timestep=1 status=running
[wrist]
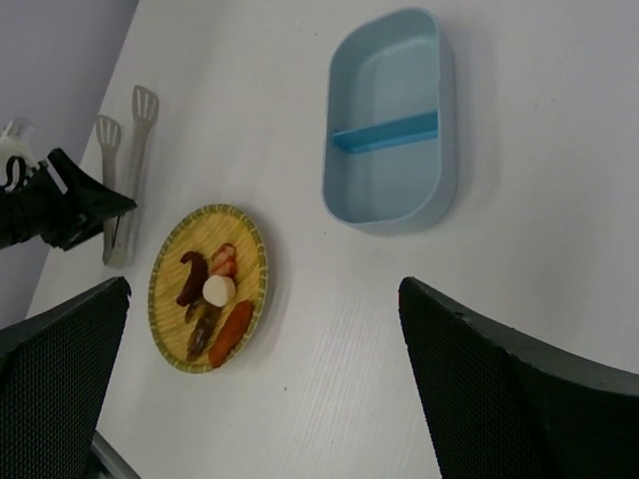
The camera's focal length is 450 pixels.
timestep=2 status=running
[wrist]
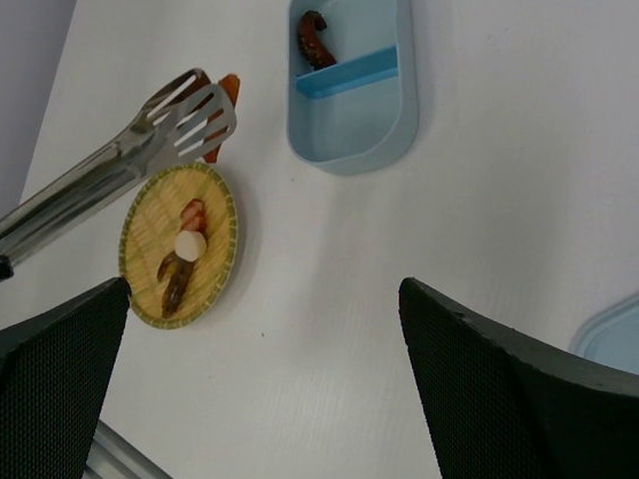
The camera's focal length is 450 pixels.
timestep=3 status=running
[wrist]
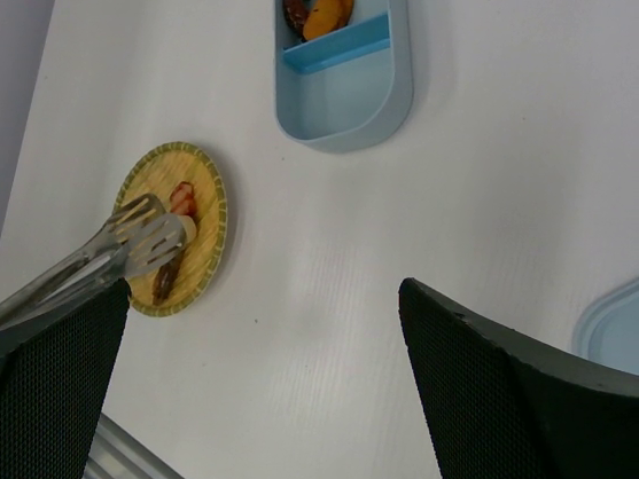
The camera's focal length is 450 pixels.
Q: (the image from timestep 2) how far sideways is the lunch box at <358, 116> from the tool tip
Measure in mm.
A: Should be 79 millimetres right.
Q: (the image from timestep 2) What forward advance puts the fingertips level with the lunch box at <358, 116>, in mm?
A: Close to 240 millimetres.
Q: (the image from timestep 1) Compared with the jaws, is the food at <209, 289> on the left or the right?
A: Going by the photo, left.
